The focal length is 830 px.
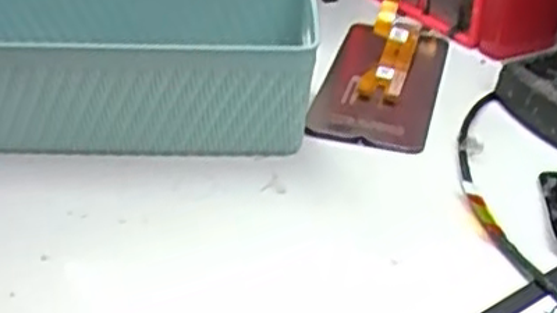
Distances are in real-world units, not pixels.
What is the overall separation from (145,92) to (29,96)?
0.221 feet

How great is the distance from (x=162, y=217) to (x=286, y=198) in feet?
0.220

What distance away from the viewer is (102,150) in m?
0.465

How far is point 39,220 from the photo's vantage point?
1.364ft

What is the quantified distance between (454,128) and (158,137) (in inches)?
6.90

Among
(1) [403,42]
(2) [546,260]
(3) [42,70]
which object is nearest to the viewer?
(2) [546,260]

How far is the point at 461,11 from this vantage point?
0.595 metres

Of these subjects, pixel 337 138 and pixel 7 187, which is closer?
pixel 7 187

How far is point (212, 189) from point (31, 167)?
10.1 cm

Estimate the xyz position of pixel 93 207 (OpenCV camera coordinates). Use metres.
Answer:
(-0.095, 0.027, 0.423)

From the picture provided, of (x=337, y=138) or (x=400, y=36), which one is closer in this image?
(x=337, y=138)

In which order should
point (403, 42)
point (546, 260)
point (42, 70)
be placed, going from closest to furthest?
point (546, 260), point (42, 70), point (403, 42)

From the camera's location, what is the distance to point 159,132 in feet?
1.517

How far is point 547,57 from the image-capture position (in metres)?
0.537

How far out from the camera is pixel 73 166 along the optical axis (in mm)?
458

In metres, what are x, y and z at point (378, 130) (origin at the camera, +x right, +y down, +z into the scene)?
(0.059, -0.016, 0.494)

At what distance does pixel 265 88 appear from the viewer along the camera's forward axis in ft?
1.462

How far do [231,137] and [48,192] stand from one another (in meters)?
0.105

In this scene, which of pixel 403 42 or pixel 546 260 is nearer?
pixel 546 260

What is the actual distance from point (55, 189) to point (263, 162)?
11.7 cm

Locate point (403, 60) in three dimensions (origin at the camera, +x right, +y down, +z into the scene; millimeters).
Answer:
(84, -65, 565)

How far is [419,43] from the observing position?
594 mm

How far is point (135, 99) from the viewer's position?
44.9 centimetres
